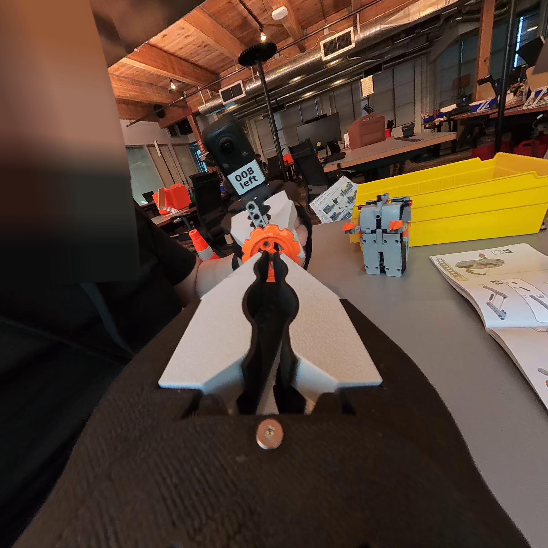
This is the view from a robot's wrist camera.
### I want to know how far the beam near (255, 213) is from the camera. [mm]
171 mm.

### What's the range from the camera to the open manual near (504, 290)? [mm]
255 mm.

### how far away is the spot at pixel (321, 28) from the yellow bin near (459, 201)
[mm]
6731 mm.

### For this image, determine the depth of the spot at pixel (319, 352). [mm]
73 mm.

